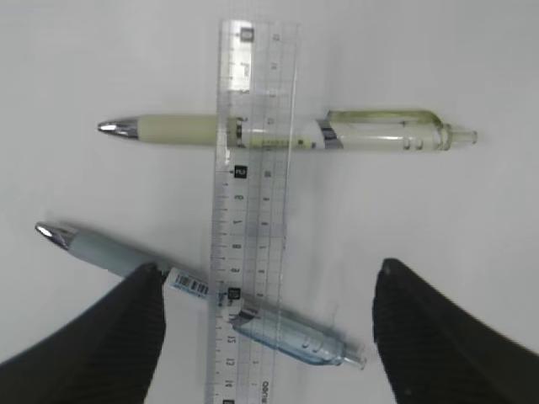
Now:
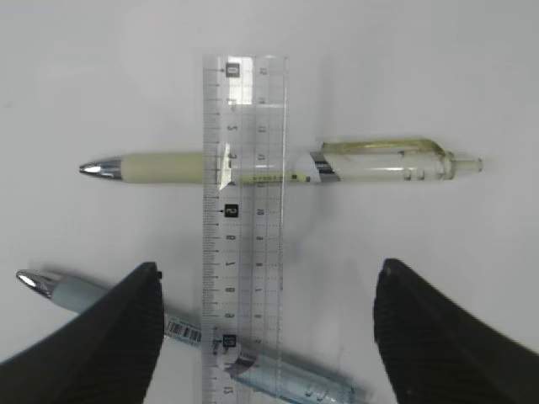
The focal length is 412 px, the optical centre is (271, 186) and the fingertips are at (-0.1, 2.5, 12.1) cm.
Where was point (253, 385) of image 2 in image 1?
[254, 336]
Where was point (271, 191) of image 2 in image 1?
[278, 155]
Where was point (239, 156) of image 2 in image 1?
[250, 120]
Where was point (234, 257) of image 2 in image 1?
[241, 215]
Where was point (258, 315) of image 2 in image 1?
[261, 270]
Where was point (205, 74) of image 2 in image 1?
[221, 37]
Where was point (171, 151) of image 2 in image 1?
[184, 113]
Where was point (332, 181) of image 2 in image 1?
[335, 147]
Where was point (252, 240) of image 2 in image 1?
[259, 200]
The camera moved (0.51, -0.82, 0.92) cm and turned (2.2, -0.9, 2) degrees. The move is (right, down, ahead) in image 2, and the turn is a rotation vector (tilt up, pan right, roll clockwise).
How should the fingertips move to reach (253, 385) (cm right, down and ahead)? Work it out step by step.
Match in image 1: (254, 336)
Lens distortion: small
Corrected for the turn = (254, 336) rotated by (-2.2, 0.9, -2) degrees = (266, 355)
Parallax in y = 355 − 385 = -30 px
Pixels from centre = 355 − 186 = 169 px
Depth = (focal length × move down − pixels from centre × move ahead) / parallax = (412 × (-0.82) − 169 × 0.92) / (-30) = (-337.84 − 155.48) / (-30) = -493.32 / (-30) = 16.4 cm
Right of the camera = (x − centre x) × depth / focal length = (253 − 271) × 16.4 / 412 = -0.7 cm
Down from the camera = (y − centre y) × depth / focal length = (385 − 186) × 16.4 / 412 = 7.9 cm
Offset = (right, down, depth) − fingertips = (-0.7, 7.9, 16.4) − (-0.1, 2.5, 12.1) = (-0.6, 5.4, 4.3) cm
Between the fingers? no
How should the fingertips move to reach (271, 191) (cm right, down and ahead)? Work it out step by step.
Match in image 1: (278, 155)
Lens distortion: small
Corrected for the turn = (278, 155) rotated by (-2.2, 0.9, -2) degrees = (284, 171)
Parallax in y = 171 − 191 = -20 px
Pixels from centre = 171 − 186 = -15 px
Depth = (focal length × move down − pixels from centre × move ahead) / parallax = (412 × (-0.82) − (-15) × 0.92) / (-20) = (-337.84 − (-13.8)) / (-20) = -324.04 / (-20) = 16.2 cm
Right of the camera = (x − centre x) × depth / focal length = (271 − 271) × 16.2 / 412 = 0.0 cm
Down from the camera = (y − centre y) × depth / focal length = (191 − 186) × 16.2 / 412 = 0.2 cm
Offset = (right, down, depth) − fingertips = (0.0, 0.2, 16.2) − (-0.1, 2.5, 12.1) = (0.1, -2.3, 4.1) cm
Between the fingers? no
